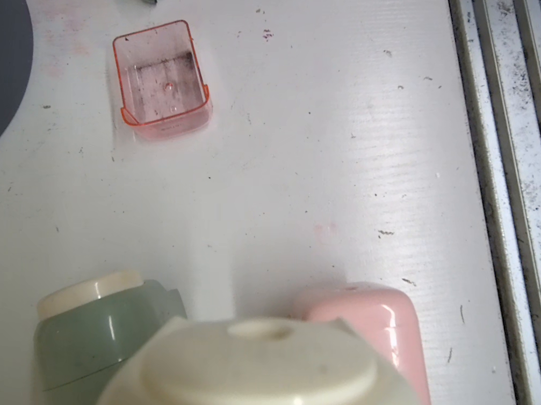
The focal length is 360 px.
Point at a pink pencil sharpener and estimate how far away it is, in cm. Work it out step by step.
Location: (166, 101)
Endpoints: (145, 30), (174, 135)
Apparent span = sqrt((174 - 145)^2 + (135 - 30)^2) = 109 px
Actual span ≈ 7.8 cm
Depth = focal length * actual span / apparent span = 360 * 7.8 / 109 = 25.8 cm
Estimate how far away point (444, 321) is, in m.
0.233
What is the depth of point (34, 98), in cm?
25.5
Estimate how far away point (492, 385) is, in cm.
22.7
